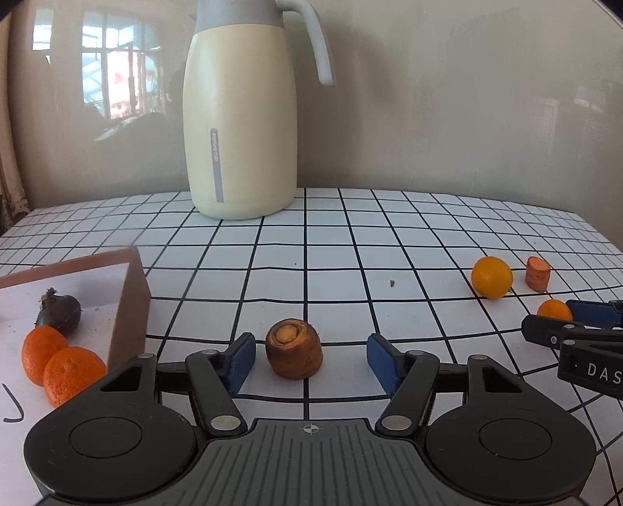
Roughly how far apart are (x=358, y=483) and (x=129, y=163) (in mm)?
524

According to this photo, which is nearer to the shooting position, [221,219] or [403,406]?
[403,406]

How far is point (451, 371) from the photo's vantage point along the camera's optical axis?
0.277ft

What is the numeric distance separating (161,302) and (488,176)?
20.01 inches

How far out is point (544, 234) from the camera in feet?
1.039

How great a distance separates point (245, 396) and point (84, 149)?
526 millimetres

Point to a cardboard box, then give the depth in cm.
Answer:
(131, 307), 15.0 cm

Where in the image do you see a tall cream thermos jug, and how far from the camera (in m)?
(241, 116), 0.252 m

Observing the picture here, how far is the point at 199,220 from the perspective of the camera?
0.317 m

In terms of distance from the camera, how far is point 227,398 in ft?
0.233

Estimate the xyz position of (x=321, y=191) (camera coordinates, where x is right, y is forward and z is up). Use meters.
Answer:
(0.015, 0.390, 0.105)

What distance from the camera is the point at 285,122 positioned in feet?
0.928

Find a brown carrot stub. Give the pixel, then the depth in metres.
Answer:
(295,349), 0.142 metres

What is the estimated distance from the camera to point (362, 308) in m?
0.203

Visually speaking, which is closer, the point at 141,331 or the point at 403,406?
the point at 403,406

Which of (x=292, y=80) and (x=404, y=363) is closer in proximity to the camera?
(x=404, y=363)

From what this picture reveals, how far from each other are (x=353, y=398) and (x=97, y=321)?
0.188m

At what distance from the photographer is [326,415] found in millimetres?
136

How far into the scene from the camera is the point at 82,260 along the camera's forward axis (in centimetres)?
16.8

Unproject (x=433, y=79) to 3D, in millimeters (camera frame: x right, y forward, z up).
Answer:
(182, 337, 281)

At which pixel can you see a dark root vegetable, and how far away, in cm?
(62,311), 14.6 cm
